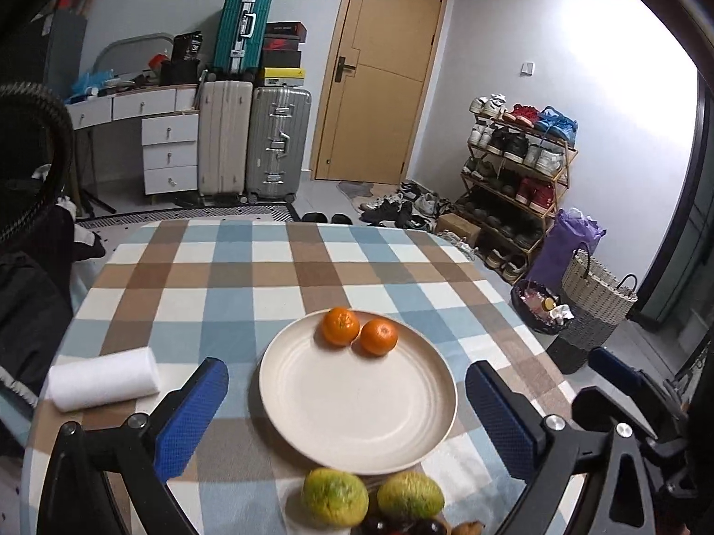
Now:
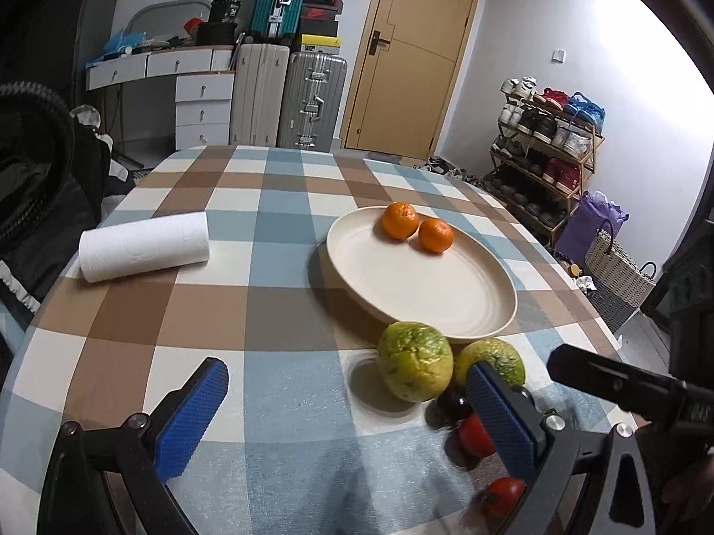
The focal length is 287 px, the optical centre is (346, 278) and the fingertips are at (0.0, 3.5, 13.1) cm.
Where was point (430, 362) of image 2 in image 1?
[340, 511]
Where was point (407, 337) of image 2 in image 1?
[320, 491]
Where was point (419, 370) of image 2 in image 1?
[331, 517]
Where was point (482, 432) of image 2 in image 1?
out of view
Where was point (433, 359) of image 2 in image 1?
[343, 509]
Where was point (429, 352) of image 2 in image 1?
[339, 504]
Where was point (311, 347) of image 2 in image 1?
[252, 477]
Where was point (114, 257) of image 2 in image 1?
[81, 396]
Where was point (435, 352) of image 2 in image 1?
[345, 503]
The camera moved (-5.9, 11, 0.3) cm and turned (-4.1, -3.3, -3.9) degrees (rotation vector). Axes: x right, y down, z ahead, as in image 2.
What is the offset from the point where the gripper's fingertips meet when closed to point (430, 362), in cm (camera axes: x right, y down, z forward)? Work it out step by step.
Same point in image 1: (340, 511)
Lens distortion: too large to triangulate
Depth ≈ 17.2 cm
Right of the camera ≈ 5.4 cm
Down from the camera ≈ 5.4 cm
Offset = (right, down, depth) - fingertips = (5.4, 5.4, 17.2) - (0.0, 3.5, 13.1) = (5.4, 1.9, 4.1) cm
Between the fingers? no
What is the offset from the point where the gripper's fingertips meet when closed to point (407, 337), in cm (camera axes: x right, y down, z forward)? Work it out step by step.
Same point in image 1: (320, 491)
Lens distortion: too large to triangulate
Depth ≈ 18.3 cm
Right of the camera ≈ 4.0 cm
Down from the camera ≈ 3.9 cm
Offset = (right, down, depth) - fingertips = (4.0, 3.9, 18.3) - (0.0, 3.5, 13.1) = (4.0, 0.4, 5.2) cm
Between the fingers? no
